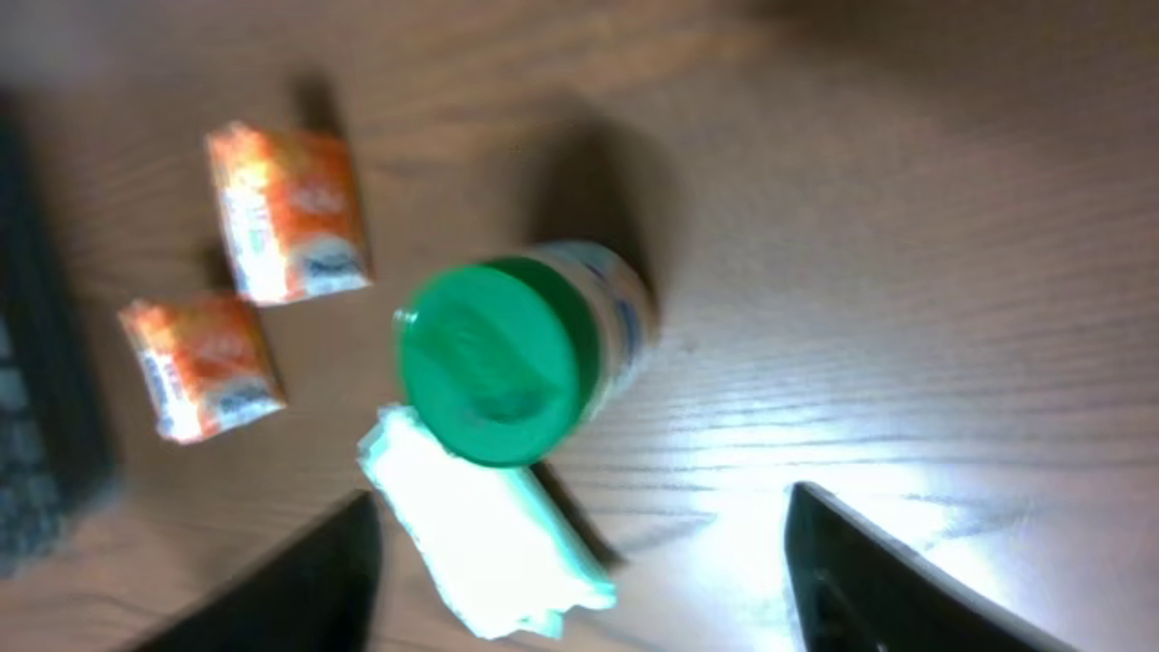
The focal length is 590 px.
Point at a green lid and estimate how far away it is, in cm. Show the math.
Position in the image: (497, 328)
Endpoints: (481, 265), (521, 464)
Size in the image = √((521 - 481)² + (464 - 265)²) = 203 px
Physical size ≈ 6.4 cm
Depth = focal length × physical size / size in the image = 590 × 6.4 / 203 = 18.6 cm
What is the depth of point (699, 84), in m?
0.220
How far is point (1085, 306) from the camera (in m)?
0.185
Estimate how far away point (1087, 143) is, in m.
0.177
